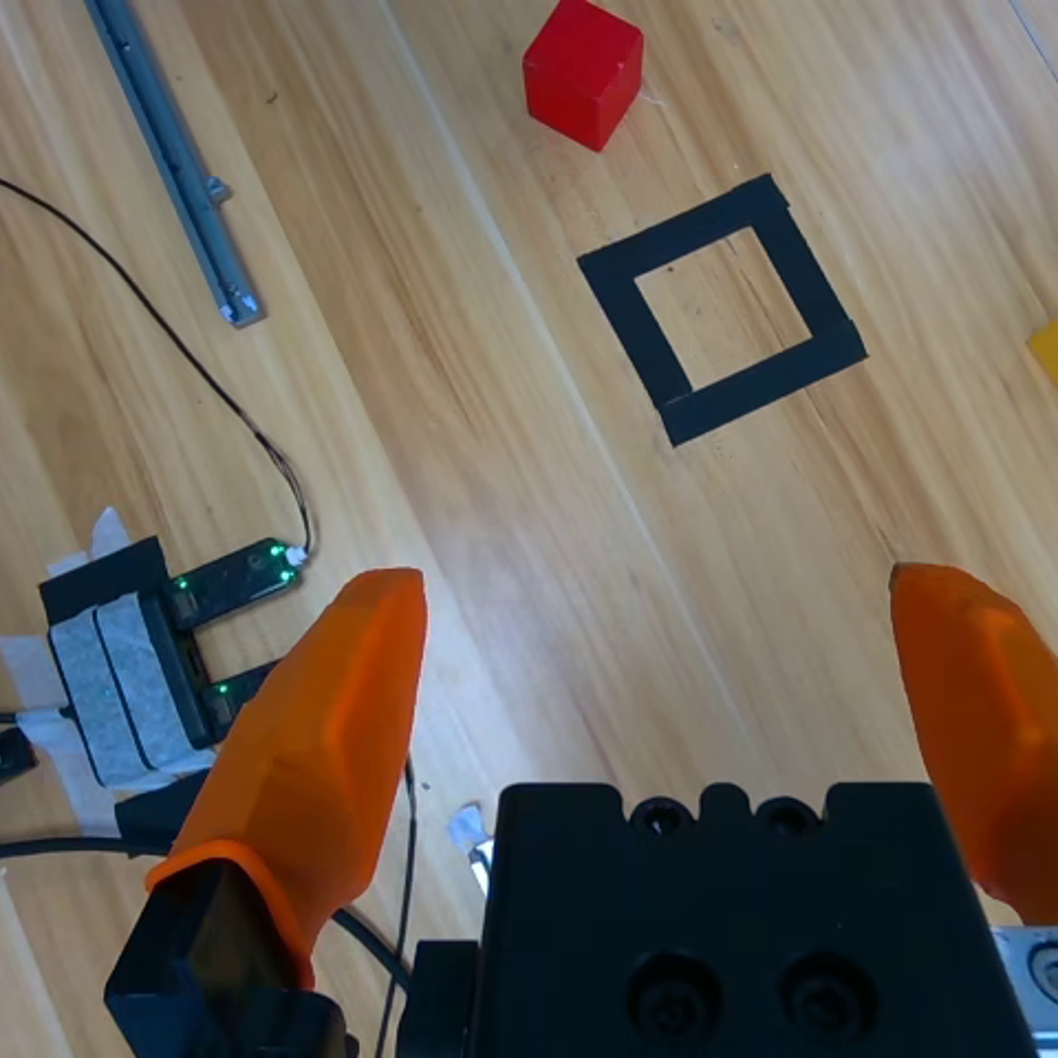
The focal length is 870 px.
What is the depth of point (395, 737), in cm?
12.5
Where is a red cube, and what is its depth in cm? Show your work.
Pixel: (585, 60)
Edge pixels: (533, 43), (633, 100)
Size in pixels = sqrt((633 - 533)^2 + (100 - 43)^2) = 115 px
True size: about 5.3 cm
Distance from the camera = focal length * true size / size in pixels = 870 * 5.3 / 115 = 40.1 cm
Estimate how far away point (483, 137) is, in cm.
41.5
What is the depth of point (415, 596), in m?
0.14
